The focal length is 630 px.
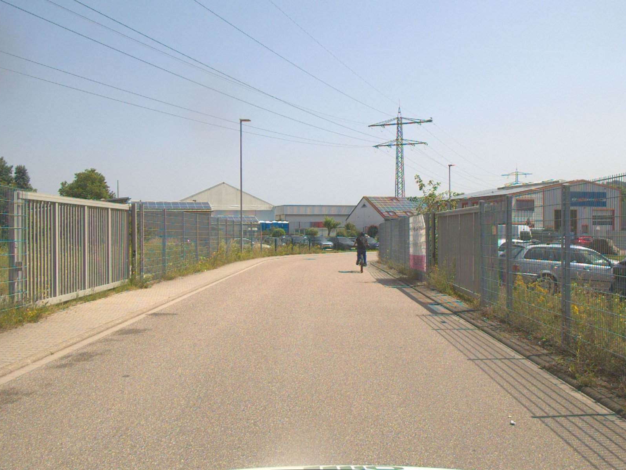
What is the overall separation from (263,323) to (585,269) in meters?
5.21

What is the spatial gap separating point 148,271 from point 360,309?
7.35 metres

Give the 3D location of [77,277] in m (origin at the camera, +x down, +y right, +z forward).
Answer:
(0.84, -4.90, 13.18)

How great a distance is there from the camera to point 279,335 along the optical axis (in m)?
9.45

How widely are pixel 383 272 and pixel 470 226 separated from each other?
10.6m

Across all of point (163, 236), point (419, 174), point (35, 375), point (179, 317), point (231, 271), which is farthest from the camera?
point (231, 271)

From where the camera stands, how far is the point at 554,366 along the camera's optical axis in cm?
734

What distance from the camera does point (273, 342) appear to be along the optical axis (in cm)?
884

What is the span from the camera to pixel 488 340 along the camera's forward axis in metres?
9.22

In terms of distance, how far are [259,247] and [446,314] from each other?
29100 mm

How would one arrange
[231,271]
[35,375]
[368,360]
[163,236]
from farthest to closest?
[231,271] > [163,236] > [368,360] > [35,375]

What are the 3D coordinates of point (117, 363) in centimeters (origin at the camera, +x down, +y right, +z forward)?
(140, -224, 728)

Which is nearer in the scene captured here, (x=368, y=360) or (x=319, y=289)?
(x=368, y=360)

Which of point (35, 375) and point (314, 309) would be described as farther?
point (314, 309)

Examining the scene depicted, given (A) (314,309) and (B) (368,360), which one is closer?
(B) (368,360)

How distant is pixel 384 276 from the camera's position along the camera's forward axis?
893 inches

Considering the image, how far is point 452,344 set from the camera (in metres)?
8.89

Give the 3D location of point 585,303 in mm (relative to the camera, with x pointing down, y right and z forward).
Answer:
(807, 3368, 7759)

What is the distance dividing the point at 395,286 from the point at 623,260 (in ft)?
38.9

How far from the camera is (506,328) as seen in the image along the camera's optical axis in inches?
388

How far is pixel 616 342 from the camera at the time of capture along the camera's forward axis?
682 centimetres

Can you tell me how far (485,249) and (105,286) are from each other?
8571 millimetres

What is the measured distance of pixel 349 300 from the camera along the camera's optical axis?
46.9 feet
